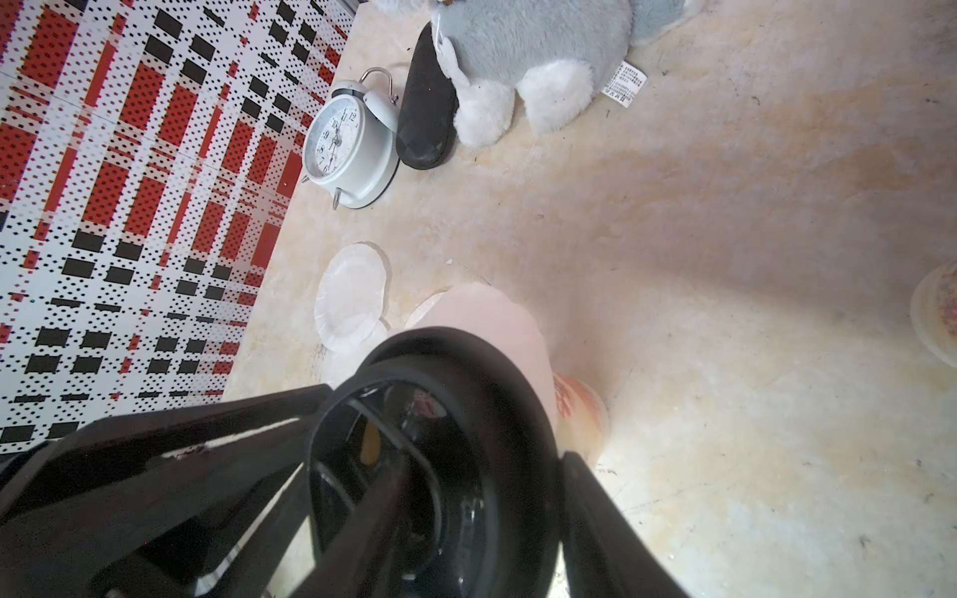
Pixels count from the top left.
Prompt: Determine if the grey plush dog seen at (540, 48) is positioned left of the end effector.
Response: No.

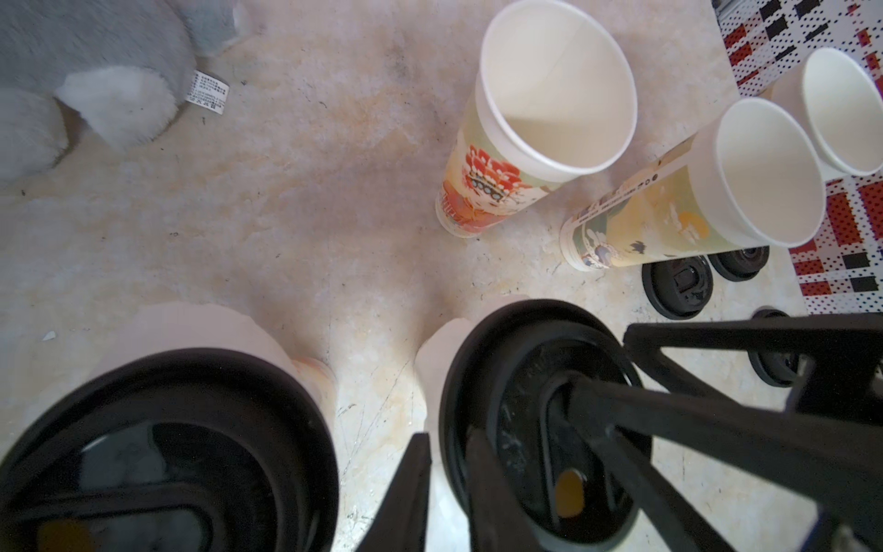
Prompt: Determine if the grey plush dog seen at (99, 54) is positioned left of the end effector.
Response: Yes.

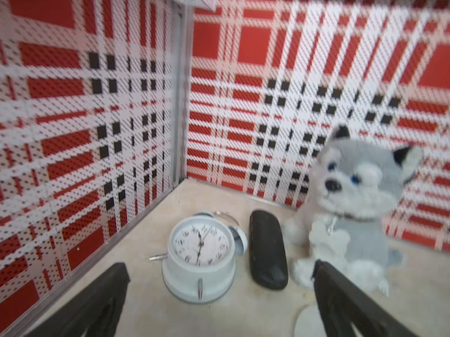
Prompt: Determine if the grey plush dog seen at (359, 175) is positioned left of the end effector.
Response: No.

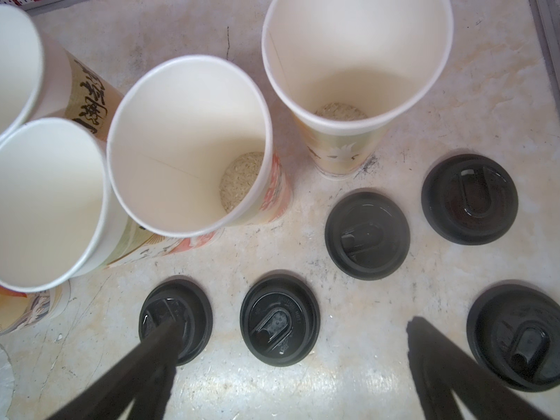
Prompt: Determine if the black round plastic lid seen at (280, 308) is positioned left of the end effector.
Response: Yes.

